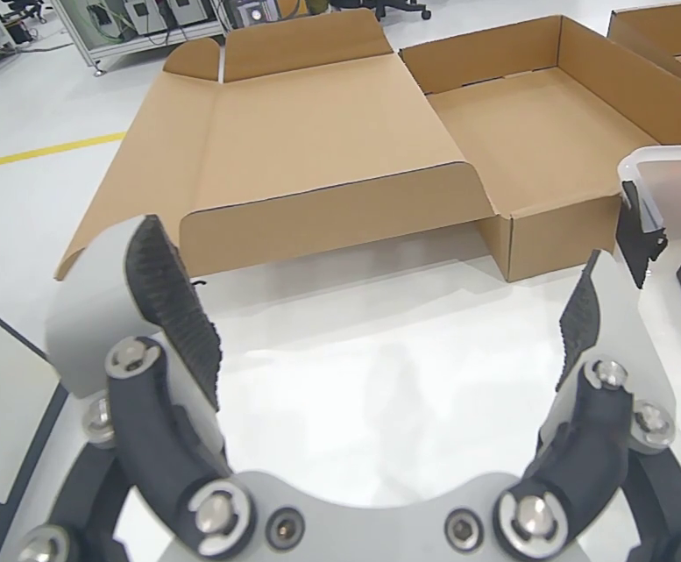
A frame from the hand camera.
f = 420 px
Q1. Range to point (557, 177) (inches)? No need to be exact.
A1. about 14 inches

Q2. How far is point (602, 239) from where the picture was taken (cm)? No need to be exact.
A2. about 28 centimeters

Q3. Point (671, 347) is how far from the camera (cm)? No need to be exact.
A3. about 25 centimeters

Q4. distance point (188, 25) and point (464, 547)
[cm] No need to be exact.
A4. about 352 centimeters

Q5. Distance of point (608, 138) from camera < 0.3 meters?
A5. no

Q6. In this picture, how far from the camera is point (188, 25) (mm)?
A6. about 2851 millimeters

